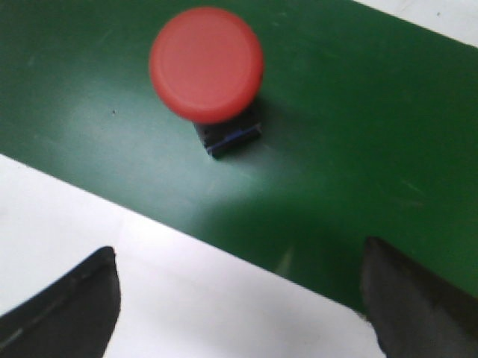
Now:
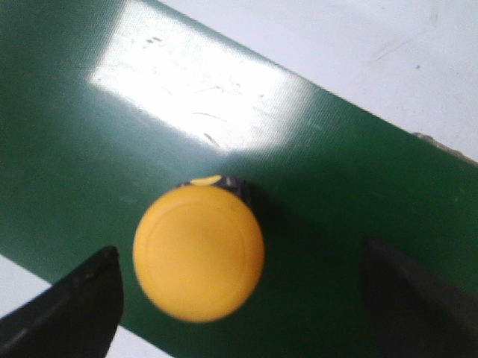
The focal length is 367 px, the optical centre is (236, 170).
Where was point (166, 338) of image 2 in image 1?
[262, 256]
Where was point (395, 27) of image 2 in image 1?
out of view
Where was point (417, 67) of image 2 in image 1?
[438, 14]
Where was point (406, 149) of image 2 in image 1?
[459, 59]
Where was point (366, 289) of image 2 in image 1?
on the gripper
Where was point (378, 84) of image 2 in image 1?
hidden
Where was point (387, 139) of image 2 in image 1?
[441, 51]
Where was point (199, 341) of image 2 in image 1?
[293, 255]
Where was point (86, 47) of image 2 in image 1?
out of view
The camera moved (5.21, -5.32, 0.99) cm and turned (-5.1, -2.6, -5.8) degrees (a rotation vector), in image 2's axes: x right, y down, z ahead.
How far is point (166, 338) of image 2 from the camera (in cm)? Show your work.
In image 1: (262, 256)
Lens distortion: small
With the camera's turn undone = (262, 256) rotated by (5.1, 2.6, 5.8) degrees = (271, 225)
Shift in y = 225 - 338 = -113 px
Pixels from centre = 225 - 170 = 55 px
Depth = (focal length × move down - pixels from centre × move ahead) / shift = (367 × (-5.32) - 55 × 0.99) / (-113) = (-1952.44 - 54.45) / (-113) = -2006.89 / (-113) = 17.8 cm
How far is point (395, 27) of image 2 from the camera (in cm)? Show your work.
In image 1: out of view, so can't triangulate
Estimated depth ≈ 24.5 cm
